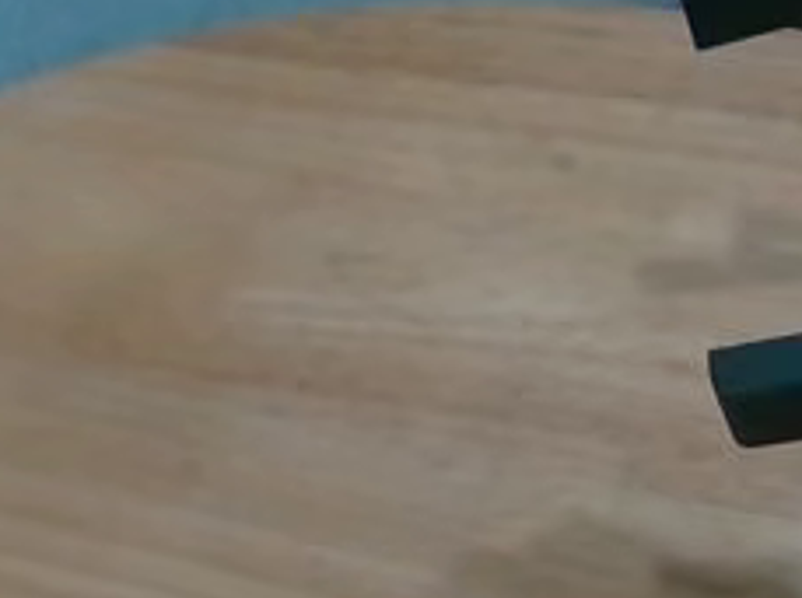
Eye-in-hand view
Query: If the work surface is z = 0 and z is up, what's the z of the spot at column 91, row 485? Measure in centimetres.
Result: 0.0
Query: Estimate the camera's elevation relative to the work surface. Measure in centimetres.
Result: 28.3
